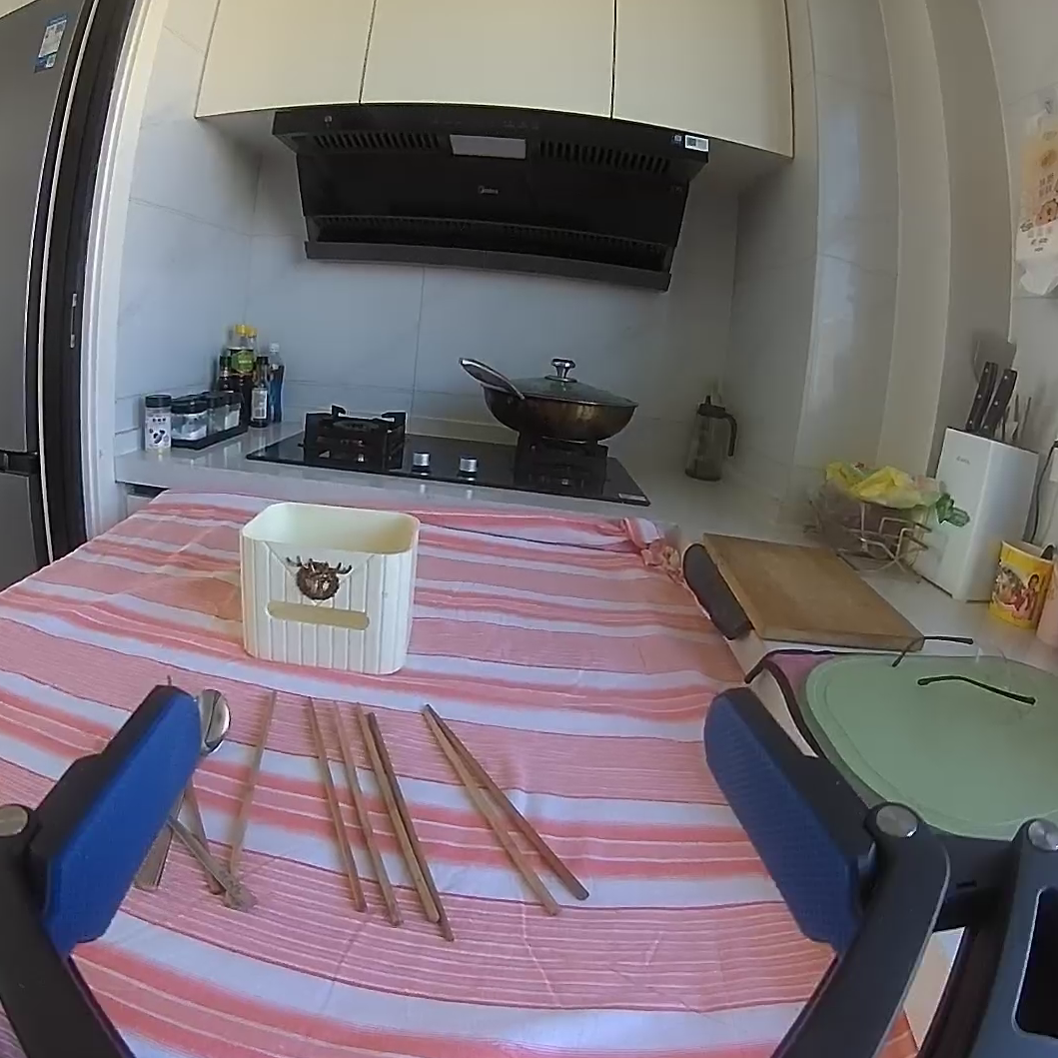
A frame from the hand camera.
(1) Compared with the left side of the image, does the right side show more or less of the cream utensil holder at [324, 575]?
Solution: Less.
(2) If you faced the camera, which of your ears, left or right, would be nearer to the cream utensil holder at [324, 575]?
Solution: Right.
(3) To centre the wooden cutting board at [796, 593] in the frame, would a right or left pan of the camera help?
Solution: Right.
